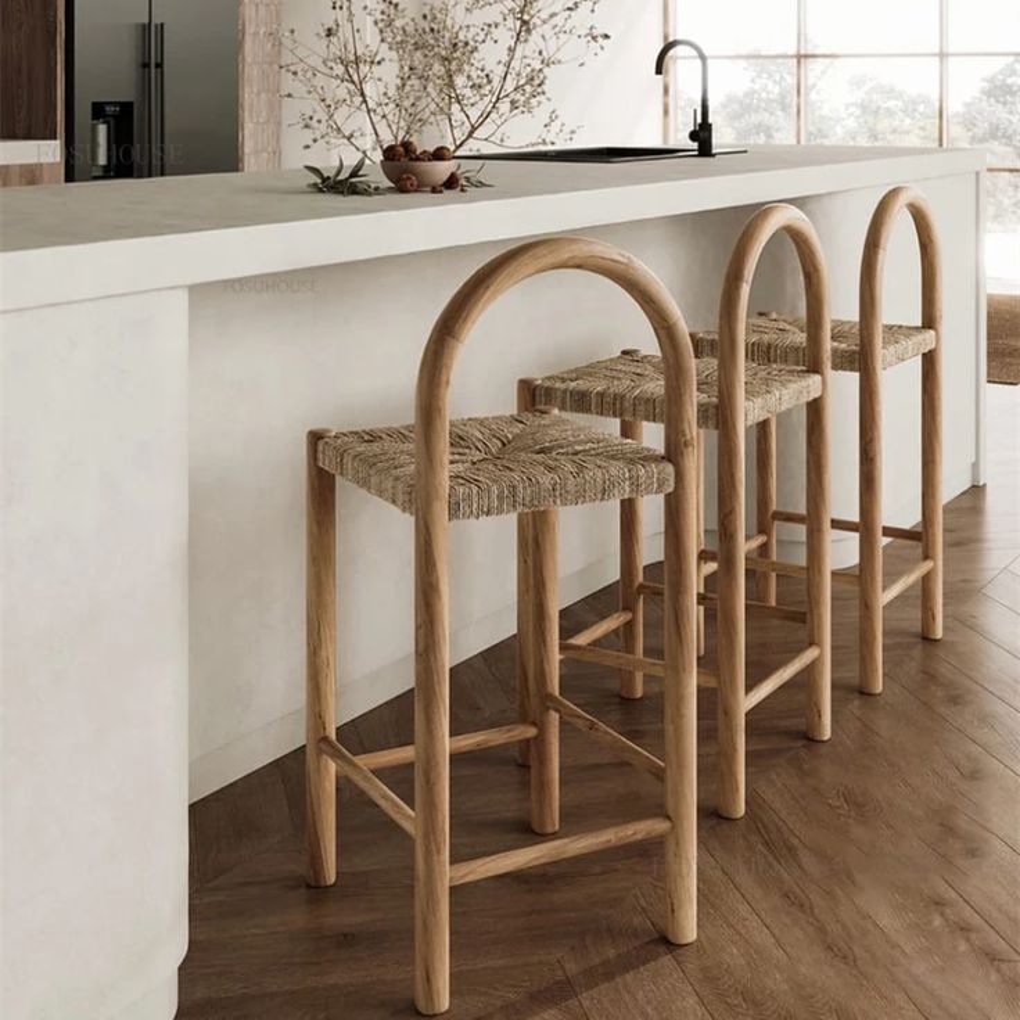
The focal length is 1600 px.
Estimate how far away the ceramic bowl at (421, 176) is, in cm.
274.4
